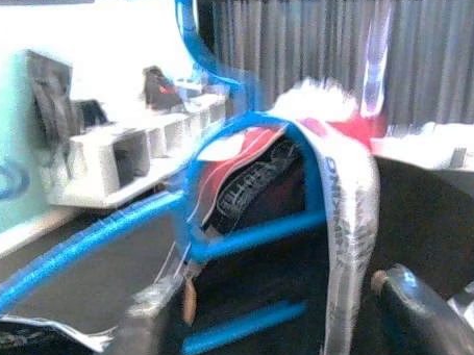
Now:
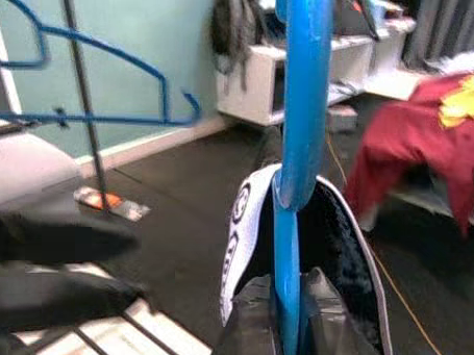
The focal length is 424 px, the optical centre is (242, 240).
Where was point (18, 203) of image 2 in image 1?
out of view
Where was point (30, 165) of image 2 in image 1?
out of view
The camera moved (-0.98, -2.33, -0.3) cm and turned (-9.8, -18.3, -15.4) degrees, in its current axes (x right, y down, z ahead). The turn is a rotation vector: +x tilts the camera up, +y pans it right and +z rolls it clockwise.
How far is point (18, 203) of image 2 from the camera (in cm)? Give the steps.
In image 1: out of view, so can't triangulate
Depth by eye ≈ 112.2 cm
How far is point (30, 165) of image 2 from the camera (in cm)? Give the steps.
In image 1: out of view, so can't triangulate
Depth by eye ≈ 117.3 cm
